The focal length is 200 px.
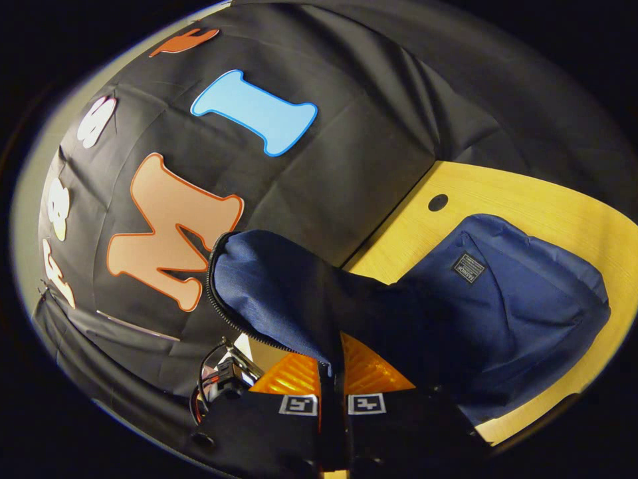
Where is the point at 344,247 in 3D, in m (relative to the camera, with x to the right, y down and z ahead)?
(0.057, 0.019, 0.452)

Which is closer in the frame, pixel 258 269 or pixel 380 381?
pixel 380 381

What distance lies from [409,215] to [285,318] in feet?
1.231

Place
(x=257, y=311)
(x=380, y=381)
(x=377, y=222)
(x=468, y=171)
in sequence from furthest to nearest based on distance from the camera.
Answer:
(x=377, y=222)
(x=468, y=171)
(x=257, y=311)
(x=380, y=381)

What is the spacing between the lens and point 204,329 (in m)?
0.447

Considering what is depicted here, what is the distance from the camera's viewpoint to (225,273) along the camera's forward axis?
11.2 centimetres

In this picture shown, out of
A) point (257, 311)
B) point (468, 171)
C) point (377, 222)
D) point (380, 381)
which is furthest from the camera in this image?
point (377, 222)

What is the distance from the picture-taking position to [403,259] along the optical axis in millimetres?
346

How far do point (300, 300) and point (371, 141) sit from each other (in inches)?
14.42

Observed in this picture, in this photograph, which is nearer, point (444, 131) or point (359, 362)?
point (359, 362)

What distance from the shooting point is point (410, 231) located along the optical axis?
370mm

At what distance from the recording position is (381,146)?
13.91 inches

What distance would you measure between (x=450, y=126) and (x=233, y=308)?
1.719ft

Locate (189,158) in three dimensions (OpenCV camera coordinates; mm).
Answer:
(-239, -174, 272)

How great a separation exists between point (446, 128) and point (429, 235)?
0.996 ft

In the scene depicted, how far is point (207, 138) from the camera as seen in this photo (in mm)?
267

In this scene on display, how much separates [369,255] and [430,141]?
1.156 ft

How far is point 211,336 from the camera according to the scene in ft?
1.532

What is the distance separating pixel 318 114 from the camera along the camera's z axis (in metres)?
0.294

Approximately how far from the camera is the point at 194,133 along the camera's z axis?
0.814 ft

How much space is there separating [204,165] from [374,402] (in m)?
0.406

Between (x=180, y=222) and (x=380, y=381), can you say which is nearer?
(x=380, y=381)

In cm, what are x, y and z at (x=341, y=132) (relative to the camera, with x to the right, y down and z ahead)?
(3.7, -23.1, 32.3)
